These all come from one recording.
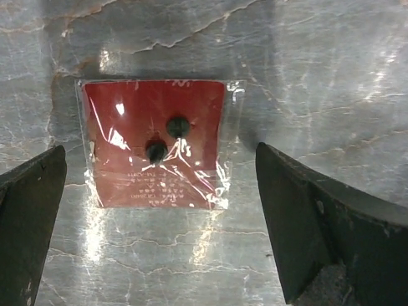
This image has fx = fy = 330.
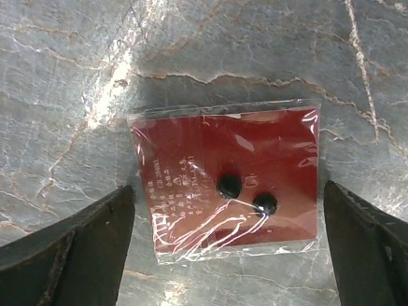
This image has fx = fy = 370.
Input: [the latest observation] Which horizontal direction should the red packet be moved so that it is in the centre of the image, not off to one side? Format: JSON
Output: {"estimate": "left"}
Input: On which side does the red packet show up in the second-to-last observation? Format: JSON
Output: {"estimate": "left"}
